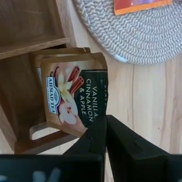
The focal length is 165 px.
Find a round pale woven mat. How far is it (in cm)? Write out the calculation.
Pixel: (149, 30)
Opposite edges: (142, 10), (142, 64)
Apparent size = 64 - 10 = 54 px
Actual size ≈ 6.2 cm
Distance = focal length * actual size / apparent size = 165 * 6.2 / 54 = 18.9 cm
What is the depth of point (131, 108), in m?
0.247
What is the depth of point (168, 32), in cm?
20.9
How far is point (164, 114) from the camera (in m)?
0.279
